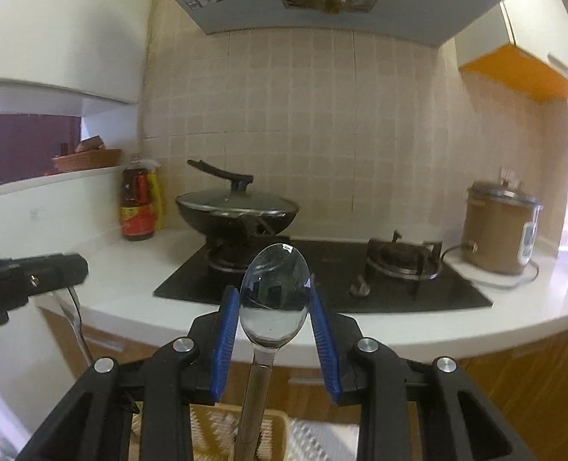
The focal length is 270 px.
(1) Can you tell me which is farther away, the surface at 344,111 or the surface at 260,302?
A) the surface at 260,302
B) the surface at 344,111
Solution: B
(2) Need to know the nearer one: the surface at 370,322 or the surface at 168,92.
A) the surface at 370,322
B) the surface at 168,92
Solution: A
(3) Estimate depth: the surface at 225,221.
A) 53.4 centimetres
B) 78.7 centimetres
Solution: A
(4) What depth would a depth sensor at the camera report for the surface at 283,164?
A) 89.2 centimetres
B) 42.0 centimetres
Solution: A
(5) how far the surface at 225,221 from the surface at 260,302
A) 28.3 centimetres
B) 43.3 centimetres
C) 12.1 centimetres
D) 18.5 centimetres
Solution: B
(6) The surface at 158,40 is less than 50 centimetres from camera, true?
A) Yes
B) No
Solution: B
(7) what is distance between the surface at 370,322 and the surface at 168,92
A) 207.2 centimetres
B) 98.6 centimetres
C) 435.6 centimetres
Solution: B
